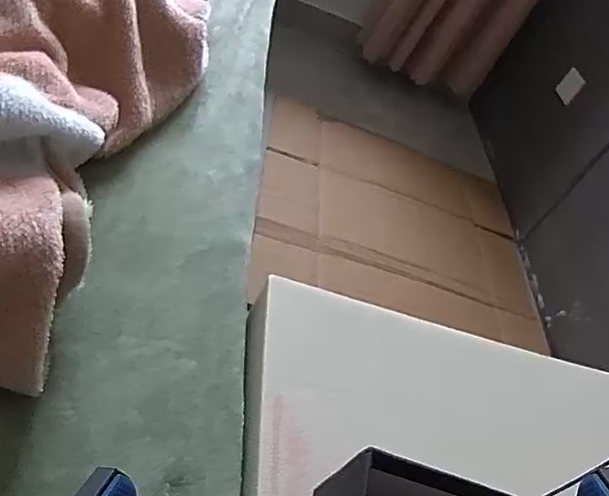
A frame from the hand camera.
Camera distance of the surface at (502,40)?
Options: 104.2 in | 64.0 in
64.0 in
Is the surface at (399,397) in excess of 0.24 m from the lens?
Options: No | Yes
Yes
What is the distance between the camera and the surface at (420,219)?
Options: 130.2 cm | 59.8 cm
130.2 cm
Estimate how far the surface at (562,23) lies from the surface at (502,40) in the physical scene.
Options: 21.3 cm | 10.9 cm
21.3 cm
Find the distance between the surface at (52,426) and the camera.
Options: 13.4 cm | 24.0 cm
24.0 cm
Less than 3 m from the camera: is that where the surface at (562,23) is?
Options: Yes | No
Yes
